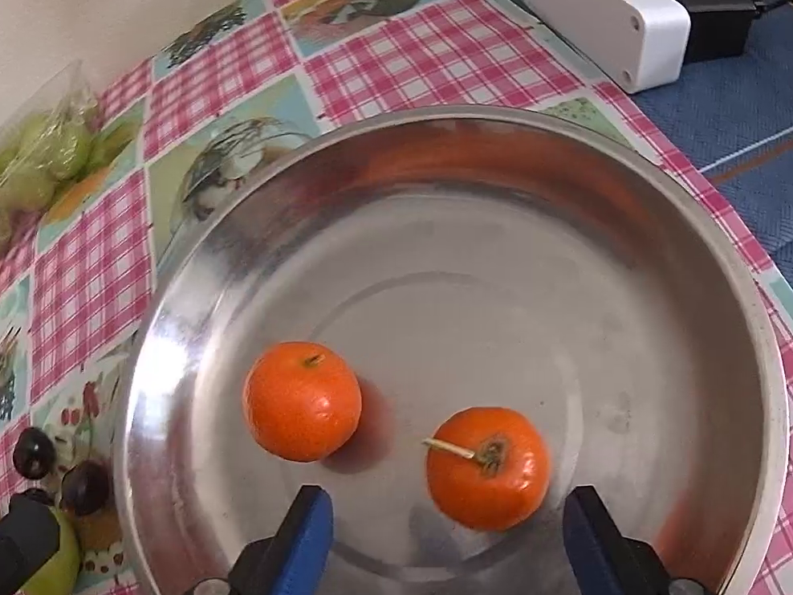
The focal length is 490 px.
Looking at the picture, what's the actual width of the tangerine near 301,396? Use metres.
Roughly 0.041 m.
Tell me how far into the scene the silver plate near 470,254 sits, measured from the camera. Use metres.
Maybe 0.190 m.
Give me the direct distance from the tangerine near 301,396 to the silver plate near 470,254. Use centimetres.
Approximately 8.6 cm.
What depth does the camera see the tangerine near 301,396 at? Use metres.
Estimated at 0.153 m.
